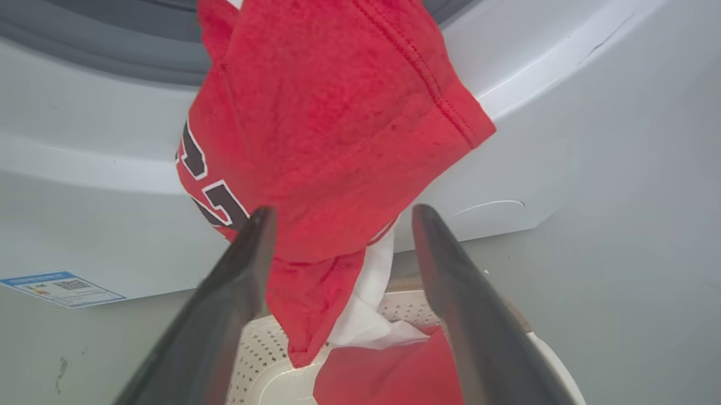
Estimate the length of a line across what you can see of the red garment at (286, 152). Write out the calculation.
True span ~ 16.1 cm
Edge pixels: (189, 193), (459, 81)
Apparent span = sqrt((459 - 189)**2 + (193 - 81)**2) = 292 px
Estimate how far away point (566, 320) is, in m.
0.437
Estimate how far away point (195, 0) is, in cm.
22.5
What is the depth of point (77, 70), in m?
0.171
